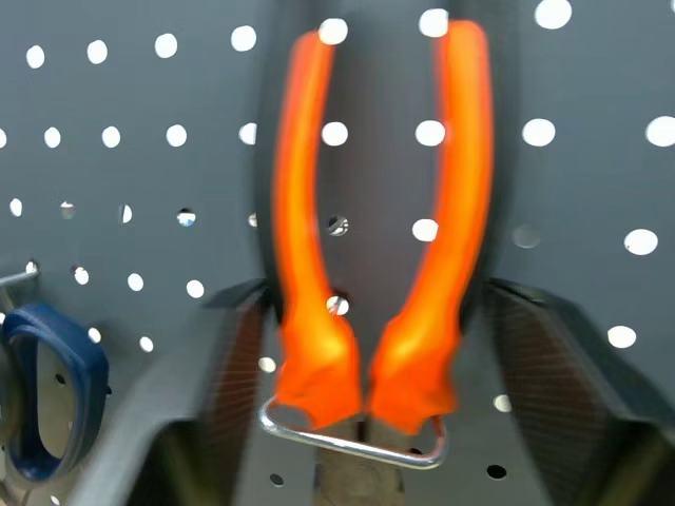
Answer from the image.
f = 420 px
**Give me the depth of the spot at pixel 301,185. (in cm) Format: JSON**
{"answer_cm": 8.6}

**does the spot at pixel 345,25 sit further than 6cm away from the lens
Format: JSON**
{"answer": true}

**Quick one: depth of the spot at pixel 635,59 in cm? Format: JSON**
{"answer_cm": 8.9}

